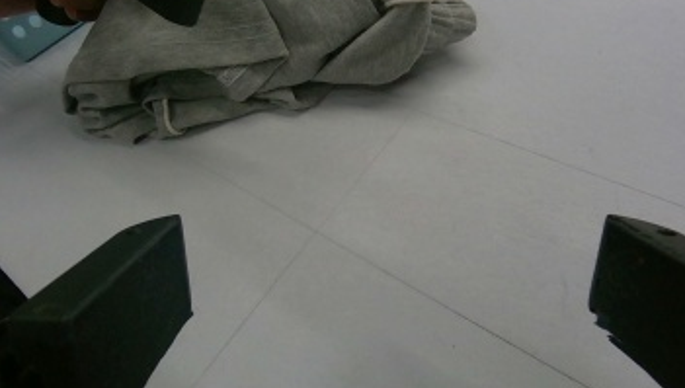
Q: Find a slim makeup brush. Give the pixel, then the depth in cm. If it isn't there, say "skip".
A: skip
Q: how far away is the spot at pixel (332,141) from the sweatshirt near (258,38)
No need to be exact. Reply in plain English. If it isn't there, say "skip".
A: Somewhere around 7cm.
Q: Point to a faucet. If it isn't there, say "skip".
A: skip
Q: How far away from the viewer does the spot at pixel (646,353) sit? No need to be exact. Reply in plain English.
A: The spot at pixel (646,353) sits about 8cm away.
